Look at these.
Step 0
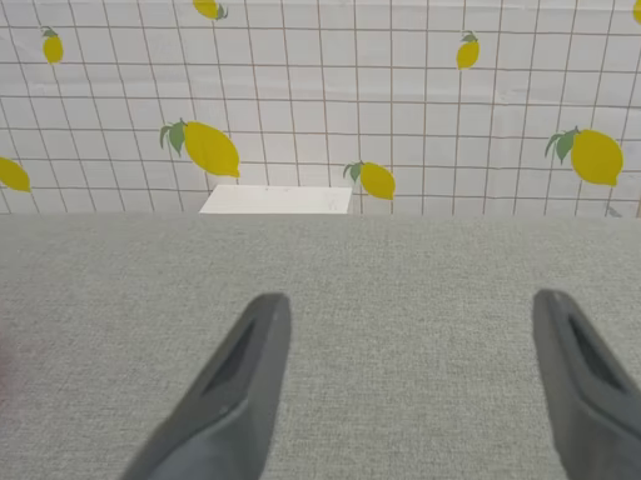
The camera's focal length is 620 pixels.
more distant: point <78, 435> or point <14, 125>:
Point <14, 125>
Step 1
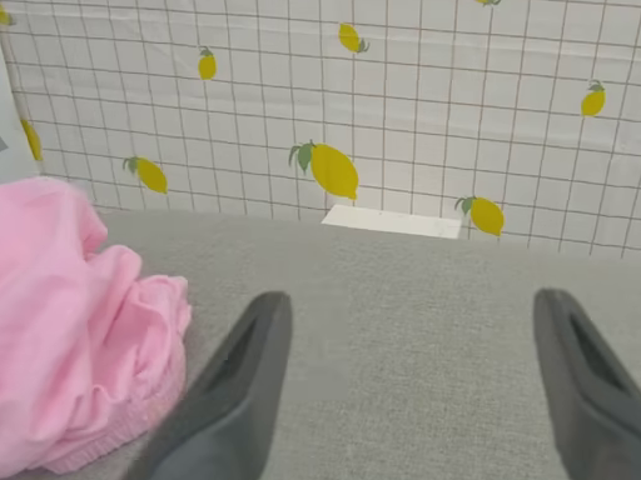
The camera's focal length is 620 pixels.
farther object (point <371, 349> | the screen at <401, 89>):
The screen at <401, 89>
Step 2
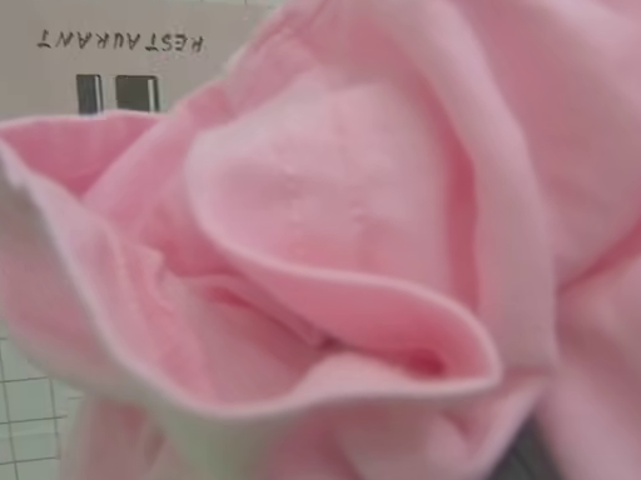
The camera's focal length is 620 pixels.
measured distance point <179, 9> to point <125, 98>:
11cm
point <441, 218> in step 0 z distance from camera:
43cm
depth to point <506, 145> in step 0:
87cm
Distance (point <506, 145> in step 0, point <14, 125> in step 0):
74cm
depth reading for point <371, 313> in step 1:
36cm
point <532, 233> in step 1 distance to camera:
92cm
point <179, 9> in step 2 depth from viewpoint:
69cm
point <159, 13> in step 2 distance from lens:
69cm
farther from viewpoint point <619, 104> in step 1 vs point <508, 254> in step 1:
Point <619, 104> in step 1
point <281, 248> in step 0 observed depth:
40cm
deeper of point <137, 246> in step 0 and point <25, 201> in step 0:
Point <25, 201> in step 0
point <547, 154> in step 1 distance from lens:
86cm
